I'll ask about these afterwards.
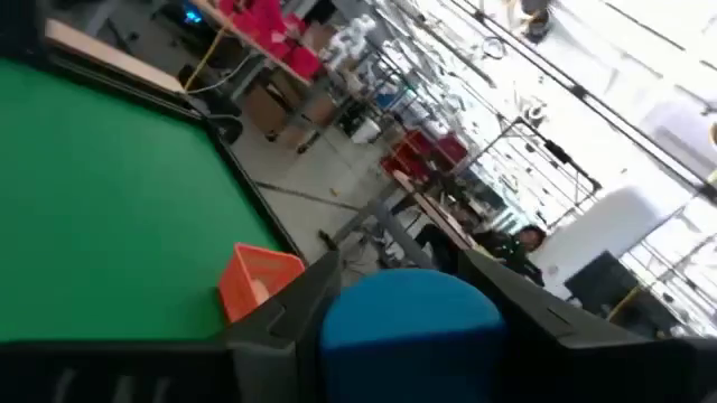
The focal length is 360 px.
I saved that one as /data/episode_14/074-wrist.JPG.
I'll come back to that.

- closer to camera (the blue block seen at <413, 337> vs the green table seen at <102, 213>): the blue block
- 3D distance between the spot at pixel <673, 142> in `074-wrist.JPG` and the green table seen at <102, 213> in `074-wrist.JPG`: 14 feet
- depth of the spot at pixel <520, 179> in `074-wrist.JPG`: 13 feet
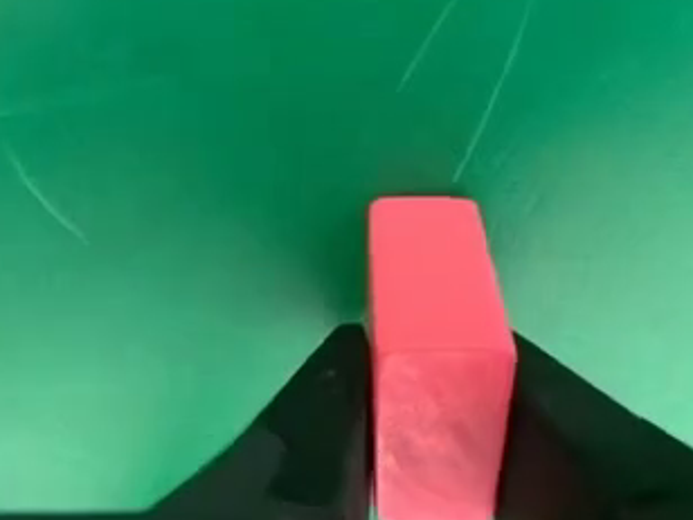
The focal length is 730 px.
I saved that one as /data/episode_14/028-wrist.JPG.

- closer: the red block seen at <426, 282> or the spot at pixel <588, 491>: the spot at pixel <588, 491>
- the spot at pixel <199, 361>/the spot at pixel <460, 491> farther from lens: the spot at pixel <199, 361>
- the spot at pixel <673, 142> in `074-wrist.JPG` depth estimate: 11 feet
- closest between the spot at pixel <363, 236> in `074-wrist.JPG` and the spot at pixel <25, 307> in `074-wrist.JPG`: the spot at pixel <25, 307> in `074-wrist.JPG`
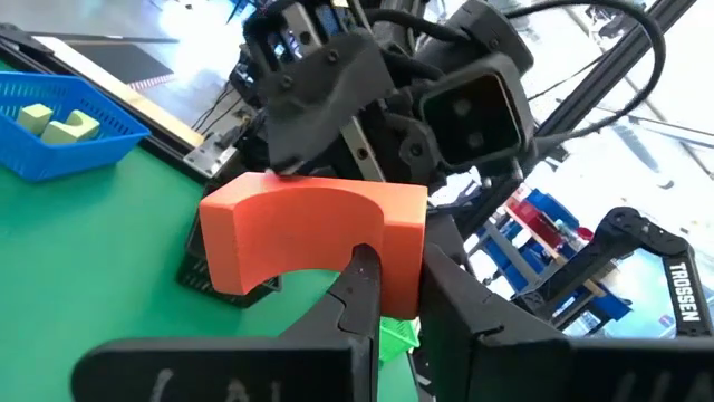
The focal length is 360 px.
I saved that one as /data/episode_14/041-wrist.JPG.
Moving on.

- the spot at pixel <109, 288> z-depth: 1 foot
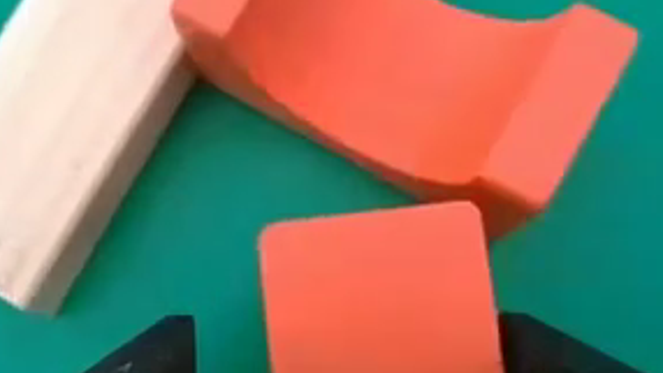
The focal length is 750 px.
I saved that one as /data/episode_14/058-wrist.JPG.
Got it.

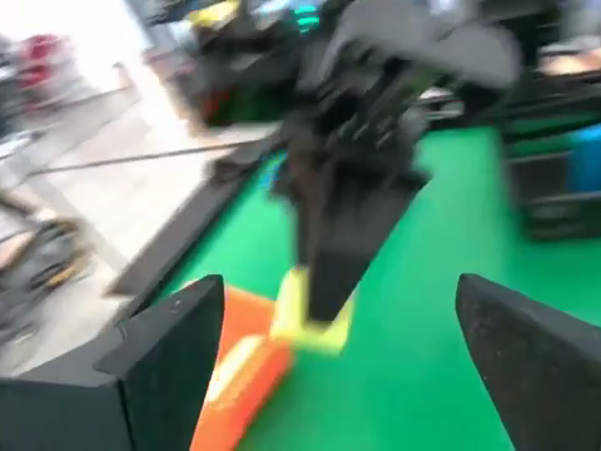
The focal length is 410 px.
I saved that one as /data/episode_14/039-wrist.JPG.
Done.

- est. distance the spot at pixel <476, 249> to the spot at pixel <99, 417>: 1 foot
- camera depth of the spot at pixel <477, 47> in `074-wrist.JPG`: 13 feet
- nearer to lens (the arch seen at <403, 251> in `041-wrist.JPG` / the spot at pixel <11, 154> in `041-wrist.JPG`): the arch seen at <403, 251> in `041-wrist.JPG`
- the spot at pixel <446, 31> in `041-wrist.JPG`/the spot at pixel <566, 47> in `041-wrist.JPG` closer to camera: the spot at pixel <446, 31> in `041-wrist.JPG`
